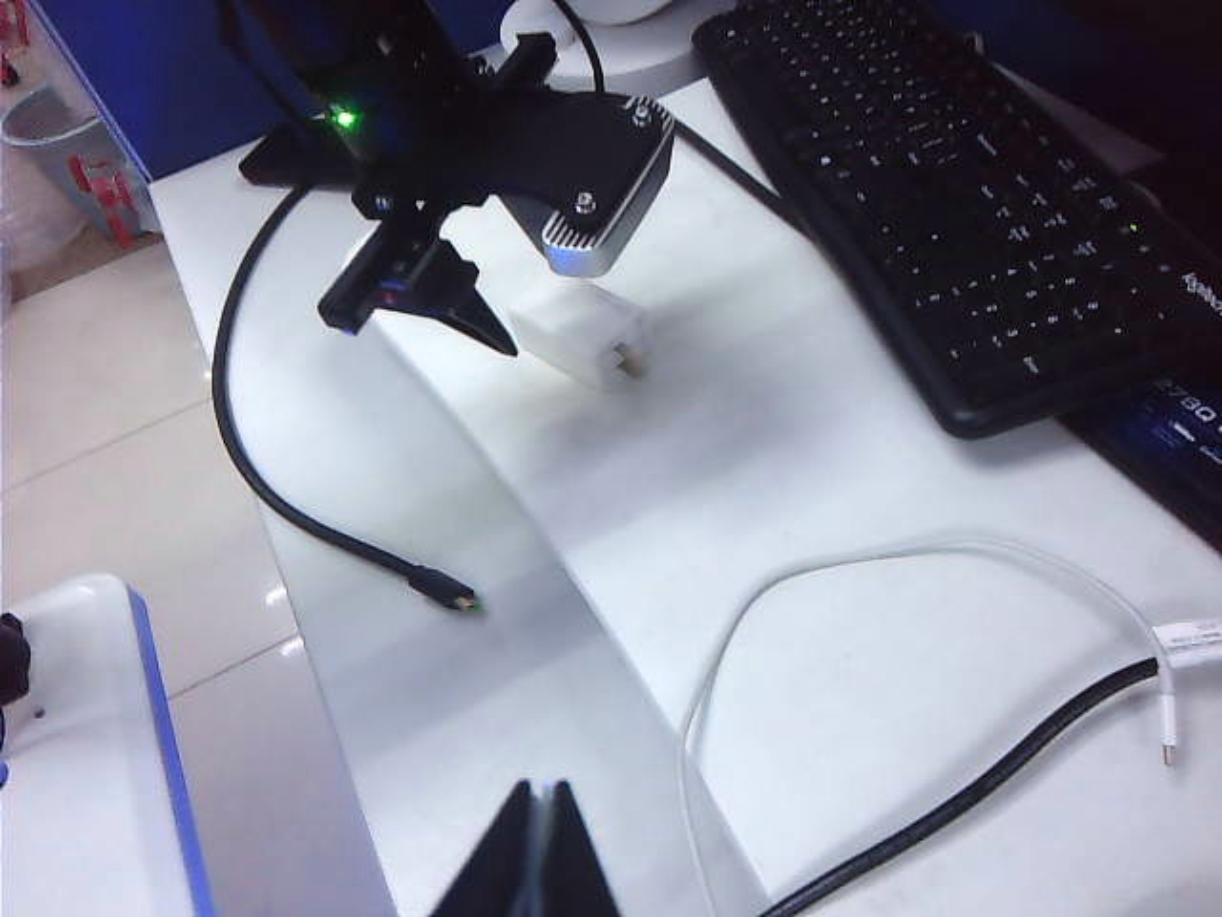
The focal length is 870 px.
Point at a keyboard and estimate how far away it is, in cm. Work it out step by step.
Position in the image: (955, 191)
Opposite edges: (847, 281), (1064, 129)
Span in the image = √((1064 − 847)² + (281 − 129)²) = 265 px
Actual span ≈ 15.4 cm
Distance = focal length × actual span / span in the image = 870 × 15.4 / 265 = 50.6 cm
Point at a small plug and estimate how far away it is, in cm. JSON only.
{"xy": [445, 589], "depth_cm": 46.1}
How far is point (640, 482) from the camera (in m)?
0.440
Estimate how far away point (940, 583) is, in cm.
38.1
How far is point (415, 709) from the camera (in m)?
0.434
